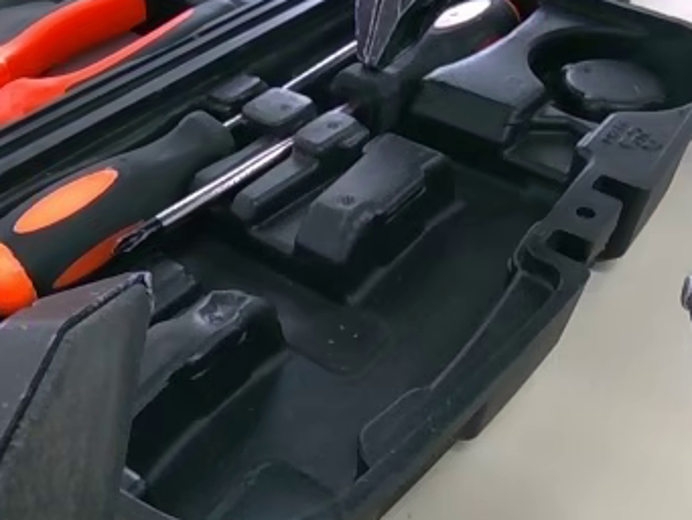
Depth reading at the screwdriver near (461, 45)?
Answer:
260mm
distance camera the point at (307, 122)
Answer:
226mm
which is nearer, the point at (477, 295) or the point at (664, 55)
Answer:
The point at (477, 295)
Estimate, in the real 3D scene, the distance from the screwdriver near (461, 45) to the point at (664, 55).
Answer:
68mm
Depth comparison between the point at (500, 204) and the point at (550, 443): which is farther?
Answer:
The point at (500, 204)
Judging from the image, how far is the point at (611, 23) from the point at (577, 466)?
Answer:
174mm
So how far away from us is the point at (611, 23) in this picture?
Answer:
275mm
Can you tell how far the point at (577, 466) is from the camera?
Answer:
162mm
